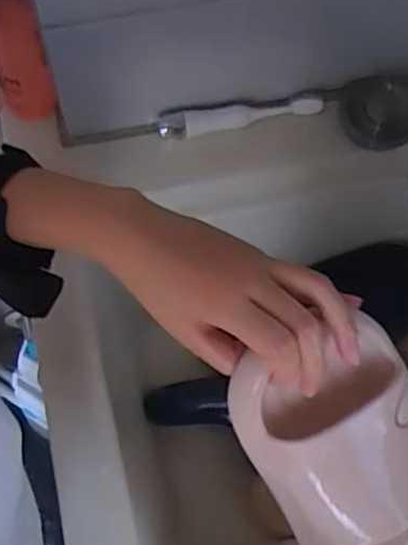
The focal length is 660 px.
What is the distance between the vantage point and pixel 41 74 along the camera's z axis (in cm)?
64.5

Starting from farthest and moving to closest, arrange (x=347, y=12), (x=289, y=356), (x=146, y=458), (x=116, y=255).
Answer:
1. (x=146, y=458)
2. (x=347, y=12)
3. (x=116, y=255)
4. (x=289, y=356)

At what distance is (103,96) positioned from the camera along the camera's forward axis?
65.6cm

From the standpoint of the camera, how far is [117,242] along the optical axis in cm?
37.9

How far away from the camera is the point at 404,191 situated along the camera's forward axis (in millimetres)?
690

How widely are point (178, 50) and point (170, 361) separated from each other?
0.315 m

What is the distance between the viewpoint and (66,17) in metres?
0.560

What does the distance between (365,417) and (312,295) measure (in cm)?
7.6

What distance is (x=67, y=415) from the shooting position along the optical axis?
570 mm

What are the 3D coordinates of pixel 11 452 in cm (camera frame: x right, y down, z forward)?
(-12.8, 11.9, 42.6)

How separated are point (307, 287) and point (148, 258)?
8.9 cm

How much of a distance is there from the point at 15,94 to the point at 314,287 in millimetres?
434

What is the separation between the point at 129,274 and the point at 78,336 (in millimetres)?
236

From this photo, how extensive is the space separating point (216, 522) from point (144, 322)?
231 millimetres

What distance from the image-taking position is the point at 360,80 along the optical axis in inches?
28.13

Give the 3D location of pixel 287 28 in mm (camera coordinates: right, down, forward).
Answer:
(76, -223, 632)

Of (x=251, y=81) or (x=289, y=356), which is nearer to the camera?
(x=289, y=356)

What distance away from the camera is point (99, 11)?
0.565 meters

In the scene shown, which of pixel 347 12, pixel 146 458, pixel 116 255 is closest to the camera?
pixel 116 255

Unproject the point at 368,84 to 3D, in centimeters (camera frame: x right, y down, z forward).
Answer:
(17.1, -19.4, 71.6)

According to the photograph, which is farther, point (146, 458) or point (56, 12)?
point (146, 458)

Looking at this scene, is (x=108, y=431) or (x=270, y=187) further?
(x=270, y=187)

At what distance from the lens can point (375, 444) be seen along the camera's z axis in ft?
1.222
